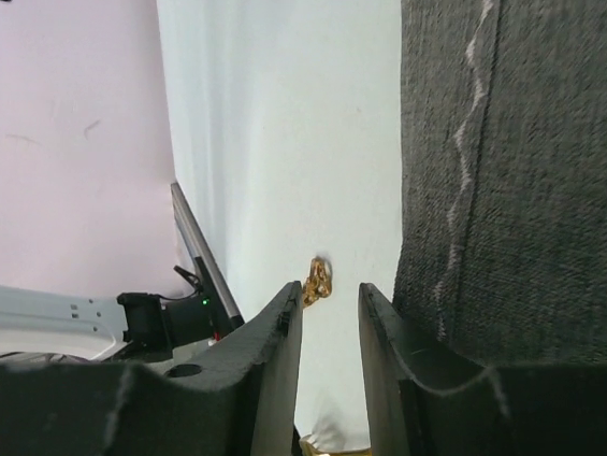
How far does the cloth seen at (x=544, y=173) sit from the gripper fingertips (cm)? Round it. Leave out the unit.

8

